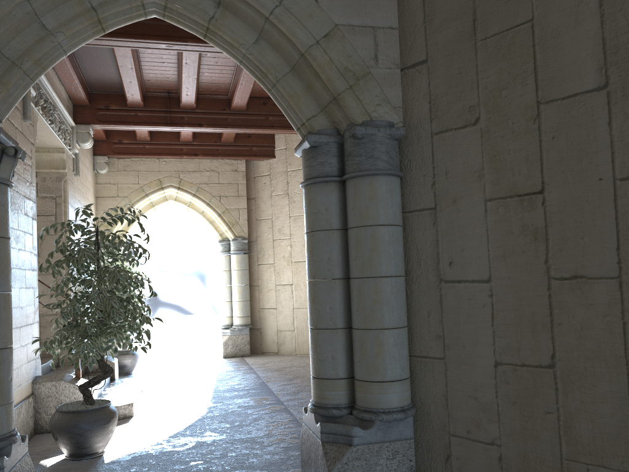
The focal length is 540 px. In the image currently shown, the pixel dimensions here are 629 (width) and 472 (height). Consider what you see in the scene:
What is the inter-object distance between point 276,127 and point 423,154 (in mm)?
4417

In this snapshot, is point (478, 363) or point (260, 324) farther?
point (260, 324)

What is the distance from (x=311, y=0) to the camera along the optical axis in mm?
2444

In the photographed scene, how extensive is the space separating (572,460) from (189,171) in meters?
6.90

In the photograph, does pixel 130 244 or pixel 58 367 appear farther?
pixel 58 367

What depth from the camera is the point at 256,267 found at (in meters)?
8.33

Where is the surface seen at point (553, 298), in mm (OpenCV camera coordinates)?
(912, 141, 2079)

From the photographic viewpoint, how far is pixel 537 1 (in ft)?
6.95

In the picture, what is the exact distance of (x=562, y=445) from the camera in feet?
6.74

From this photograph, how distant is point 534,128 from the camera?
2.13 metres

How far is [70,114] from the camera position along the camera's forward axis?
5.96 metres

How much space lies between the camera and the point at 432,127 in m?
2.48

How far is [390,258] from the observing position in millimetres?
2443

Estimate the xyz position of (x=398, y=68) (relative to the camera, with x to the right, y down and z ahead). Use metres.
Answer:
(0.39, -0.90, 2.53)

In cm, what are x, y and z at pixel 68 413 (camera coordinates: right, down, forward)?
(-151, 94, 335)

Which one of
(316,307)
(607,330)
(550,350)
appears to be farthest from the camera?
(316,307)

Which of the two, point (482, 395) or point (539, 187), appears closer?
point (539, 187)

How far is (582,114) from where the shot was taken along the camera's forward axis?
1996 millimetres

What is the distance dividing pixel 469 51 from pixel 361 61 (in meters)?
0.48

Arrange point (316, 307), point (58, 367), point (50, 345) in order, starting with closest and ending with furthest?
point (316, 307), point (50, 345), point (58, 367)

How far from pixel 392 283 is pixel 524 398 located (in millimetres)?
714

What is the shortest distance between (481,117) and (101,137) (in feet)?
20.9

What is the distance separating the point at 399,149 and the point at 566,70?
2.66ft
